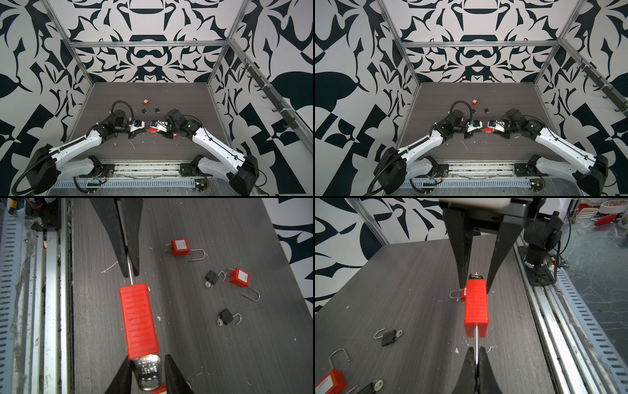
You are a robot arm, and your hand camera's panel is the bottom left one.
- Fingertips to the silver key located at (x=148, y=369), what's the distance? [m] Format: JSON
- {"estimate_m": 0.017}
